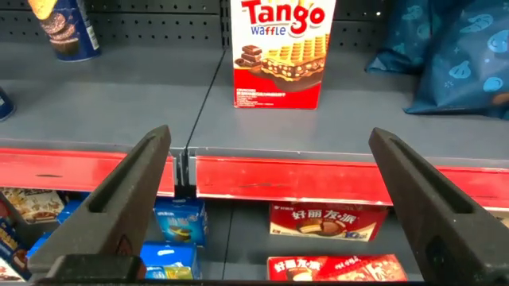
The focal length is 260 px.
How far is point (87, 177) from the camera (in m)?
0.262
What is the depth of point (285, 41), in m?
0.281
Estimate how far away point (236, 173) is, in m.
0.262
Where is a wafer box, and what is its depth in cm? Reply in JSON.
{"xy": [278, 52], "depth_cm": 28.8}
